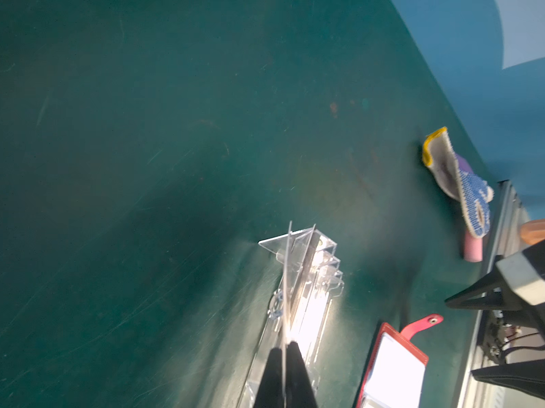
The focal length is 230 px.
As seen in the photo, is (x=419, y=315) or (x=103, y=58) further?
(x=419, y=315)

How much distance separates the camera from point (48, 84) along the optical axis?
18.0cm

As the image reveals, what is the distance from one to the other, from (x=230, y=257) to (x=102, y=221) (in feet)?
0.34

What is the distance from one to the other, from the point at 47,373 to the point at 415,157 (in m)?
0.47

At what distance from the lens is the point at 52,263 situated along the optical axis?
0.16m

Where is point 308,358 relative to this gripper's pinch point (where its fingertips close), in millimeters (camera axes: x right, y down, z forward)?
(33, 97, 138)

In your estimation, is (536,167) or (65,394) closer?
(65,394)

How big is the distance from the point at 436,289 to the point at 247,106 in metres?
0.37

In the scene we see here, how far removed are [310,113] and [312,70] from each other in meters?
0.06

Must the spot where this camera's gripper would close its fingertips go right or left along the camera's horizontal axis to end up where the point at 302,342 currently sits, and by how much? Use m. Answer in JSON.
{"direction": "right", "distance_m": 0.028}

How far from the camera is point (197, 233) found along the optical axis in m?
0.20

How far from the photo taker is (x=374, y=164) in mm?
321

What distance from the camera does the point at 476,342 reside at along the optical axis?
1.210 feet

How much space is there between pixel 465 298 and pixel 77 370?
397 mm

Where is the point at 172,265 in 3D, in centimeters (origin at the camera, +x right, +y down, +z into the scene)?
(-8.3, 4.9, 19.3)

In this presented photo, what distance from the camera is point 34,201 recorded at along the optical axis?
6.49 inches

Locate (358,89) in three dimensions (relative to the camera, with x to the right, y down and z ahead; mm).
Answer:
(125, -154, 331)

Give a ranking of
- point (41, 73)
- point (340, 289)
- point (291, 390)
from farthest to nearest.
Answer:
point (340, 289)
point (41, 73)
point (291, 390)

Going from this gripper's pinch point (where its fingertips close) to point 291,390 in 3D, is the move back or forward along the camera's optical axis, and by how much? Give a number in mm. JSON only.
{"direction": "back", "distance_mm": 27}

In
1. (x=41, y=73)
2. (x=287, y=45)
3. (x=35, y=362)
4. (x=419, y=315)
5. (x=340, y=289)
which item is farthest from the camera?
(x=419, y=315)

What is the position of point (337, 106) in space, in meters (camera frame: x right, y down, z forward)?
(0.088, -0.122, 0.308)

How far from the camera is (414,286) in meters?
0.32

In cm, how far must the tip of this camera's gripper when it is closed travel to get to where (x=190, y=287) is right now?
12.8

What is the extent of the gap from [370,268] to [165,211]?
245mm

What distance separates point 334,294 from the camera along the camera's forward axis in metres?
0.26

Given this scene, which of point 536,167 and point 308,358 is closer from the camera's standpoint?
point 308,358

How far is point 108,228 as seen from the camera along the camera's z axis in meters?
0.18
